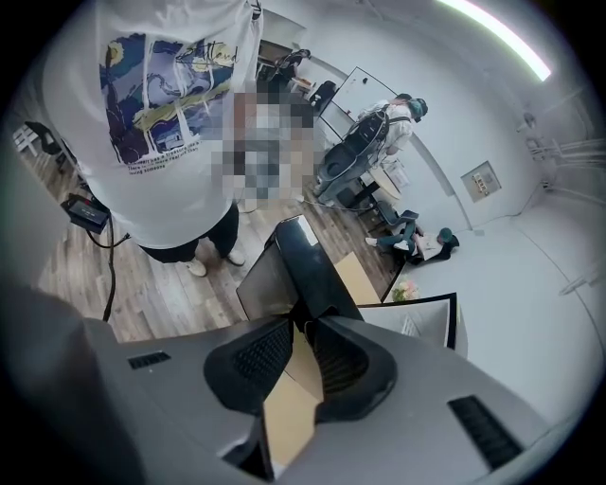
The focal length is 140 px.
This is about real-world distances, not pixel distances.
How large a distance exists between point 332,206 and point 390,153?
1072mm

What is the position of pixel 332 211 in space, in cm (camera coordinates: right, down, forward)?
(41.1, -48.5, 206.7)

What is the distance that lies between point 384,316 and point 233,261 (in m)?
1.15

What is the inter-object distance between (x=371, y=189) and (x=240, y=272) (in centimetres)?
201.9

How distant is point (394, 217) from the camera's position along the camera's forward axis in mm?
2201

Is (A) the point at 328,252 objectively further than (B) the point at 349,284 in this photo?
Yes

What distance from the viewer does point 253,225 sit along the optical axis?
4.550 feet

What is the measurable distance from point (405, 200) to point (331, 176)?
1.70 m

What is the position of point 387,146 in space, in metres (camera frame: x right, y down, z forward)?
(0.797, -0.947, 1.110)

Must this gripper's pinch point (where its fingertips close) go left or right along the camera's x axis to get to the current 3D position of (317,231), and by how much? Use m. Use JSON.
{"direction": "right", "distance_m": 0.165}

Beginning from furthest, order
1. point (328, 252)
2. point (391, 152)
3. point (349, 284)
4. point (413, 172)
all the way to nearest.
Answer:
point (413, 172)
point (328, 252)
point (391, 152)
point (349, 284)

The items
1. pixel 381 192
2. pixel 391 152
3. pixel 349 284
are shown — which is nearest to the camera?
pixel 349 284

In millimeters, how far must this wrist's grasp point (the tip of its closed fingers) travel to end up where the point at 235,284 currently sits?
1205

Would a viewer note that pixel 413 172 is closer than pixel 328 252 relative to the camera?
No

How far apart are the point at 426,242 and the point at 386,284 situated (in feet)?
3.14

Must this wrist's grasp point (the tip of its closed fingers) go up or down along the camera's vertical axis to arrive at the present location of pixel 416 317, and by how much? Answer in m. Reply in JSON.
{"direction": "down", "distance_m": 0.210}

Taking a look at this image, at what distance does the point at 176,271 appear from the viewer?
0.93 m

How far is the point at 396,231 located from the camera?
2.53m

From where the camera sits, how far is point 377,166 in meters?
1.39

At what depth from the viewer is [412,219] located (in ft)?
5.93

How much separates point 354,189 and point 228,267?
256.6cm

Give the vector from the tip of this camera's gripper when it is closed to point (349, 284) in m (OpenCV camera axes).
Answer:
(0.251, 0.165, 0.639)

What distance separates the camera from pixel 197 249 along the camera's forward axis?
1.06m

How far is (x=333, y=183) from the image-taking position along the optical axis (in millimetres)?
1718

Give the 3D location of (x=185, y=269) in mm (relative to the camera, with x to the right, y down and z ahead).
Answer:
(-982, 204, 967)

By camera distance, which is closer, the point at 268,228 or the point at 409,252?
the point at 268,228

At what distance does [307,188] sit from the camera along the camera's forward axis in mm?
1963
